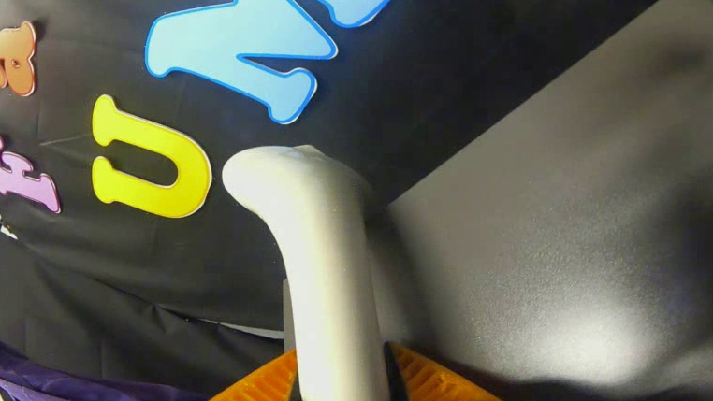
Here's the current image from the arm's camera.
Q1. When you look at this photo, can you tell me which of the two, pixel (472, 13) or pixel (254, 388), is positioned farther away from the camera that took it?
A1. pixel (472, 13)

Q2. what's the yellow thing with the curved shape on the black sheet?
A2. a letter u cutout

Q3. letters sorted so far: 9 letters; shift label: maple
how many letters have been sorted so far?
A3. 9 letters

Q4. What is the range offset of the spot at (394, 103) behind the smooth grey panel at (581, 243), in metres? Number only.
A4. 0.380

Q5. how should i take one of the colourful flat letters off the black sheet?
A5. lift it gently by an edge and peel slowly so it doesn't bend or tear.

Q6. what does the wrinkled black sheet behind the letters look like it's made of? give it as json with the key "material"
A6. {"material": "fabric or thin plastic"}

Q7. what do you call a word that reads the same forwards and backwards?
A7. it's called a palindrome, like "level".

